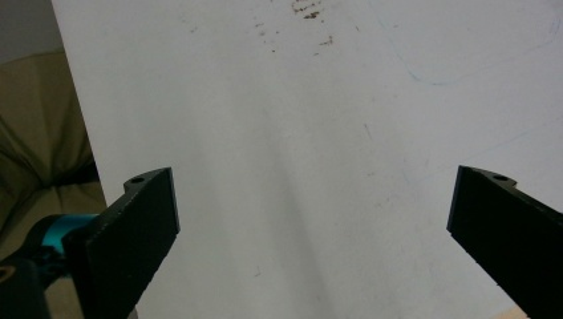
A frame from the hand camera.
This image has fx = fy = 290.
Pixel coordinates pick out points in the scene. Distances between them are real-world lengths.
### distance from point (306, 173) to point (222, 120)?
9.0 centimeters.

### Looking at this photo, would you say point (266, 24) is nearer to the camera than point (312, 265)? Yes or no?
No.

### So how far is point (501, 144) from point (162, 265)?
31.5 centimeters.

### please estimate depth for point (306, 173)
25.3 centimeters.

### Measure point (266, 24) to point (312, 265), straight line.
23.0 centimeters.

